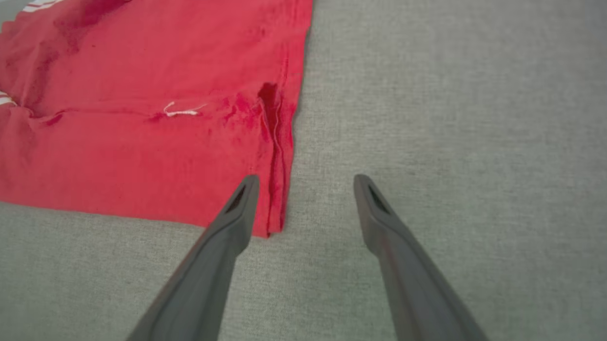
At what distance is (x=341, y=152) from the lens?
15.7 centimetres

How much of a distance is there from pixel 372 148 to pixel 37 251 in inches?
10.78

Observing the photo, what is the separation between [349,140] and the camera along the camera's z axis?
0.158m

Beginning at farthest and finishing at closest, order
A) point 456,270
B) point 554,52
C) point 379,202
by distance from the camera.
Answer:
point 554,52 → point 456,270 → point 379,202

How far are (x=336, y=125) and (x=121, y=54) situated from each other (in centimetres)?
22.0

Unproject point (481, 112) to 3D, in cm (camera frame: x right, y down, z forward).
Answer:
(11.4, -3.7, 15.0)

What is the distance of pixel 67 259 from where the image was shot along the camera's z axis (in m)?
0.175

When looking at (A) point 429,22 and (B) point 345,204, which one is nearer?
(B) point 345,204

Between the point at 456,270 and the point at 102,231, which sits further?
the point at 102,231

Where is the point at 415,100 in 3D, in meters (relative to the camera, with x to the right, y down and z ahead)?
(0.075, -0.047, 0.159)

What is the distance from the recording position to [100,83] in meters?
0.213

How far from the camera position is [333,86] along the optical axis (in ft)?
0.561

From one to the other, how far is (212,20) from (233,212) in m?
0.207

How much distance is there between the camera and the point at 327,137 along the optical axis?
0.529 feet

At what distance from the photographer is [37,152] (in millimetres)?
203

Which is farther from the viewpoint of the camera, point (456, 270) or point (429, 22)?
point (429, 22)

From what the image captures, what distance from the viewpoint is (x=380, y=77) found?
16.7cm

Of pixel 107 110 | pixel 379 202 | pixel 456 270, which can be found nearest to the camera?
pixel 379 202

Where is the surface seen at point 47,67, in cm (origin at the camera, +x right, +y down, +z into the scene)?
(-25.9, -10.4, 22.6)

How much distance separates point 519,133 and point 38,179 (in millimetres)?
368

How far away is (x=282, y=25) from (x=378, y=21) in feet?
0.254

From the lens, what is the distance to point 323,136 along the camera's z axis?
0.531 feet

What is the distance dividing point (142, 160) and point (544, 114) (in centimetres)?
27.9
